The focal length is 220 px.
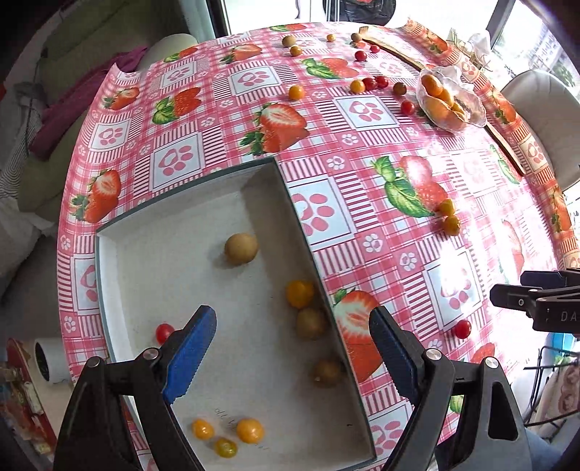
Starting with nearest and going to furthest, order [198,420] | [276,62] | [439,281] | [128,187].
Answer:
[198,420] → [439,281] → [128,187] → [276,62]

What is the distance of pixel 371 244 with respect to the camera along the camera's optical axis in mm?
202

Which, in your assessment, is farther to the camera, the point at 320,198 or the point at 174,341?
the point at 320,198

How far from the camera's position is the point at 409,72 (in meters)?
0.284

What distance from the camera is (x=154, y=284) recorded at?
0.191m

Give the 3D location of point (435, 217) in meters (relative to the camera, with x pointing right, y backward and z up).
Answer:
(0.157, -0.208, 0.033)

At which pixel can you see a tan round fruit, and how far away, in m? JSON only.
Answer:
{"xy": [240, 248], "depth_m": 0.174}

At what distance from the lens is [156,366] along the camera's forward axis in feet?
0.200

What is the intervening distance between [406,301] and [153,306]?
0.802ft

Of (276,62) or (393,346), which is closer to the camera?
(393,346)

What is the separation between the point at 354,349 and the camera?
17.8 cm

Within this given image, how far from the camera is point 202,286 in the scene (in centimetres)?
19.0

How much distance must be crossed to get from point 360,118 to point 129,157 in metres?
0.322

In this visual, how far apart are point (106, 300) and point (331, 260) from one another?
9.01 inches

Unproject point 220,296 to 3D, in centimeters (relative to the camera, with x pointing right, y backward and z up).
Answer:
(-6.3, -18.7, -4.4)

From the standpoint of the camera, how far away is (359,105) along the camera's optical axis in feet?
0.821

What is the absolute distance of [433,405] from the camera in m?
0.043

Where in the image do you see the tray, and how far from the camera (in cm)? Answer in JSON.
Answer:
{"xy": [108, 296], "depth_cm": 16.9}

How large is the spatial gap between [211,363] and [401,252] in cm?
20.7

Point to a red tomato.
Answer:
(164, 333)
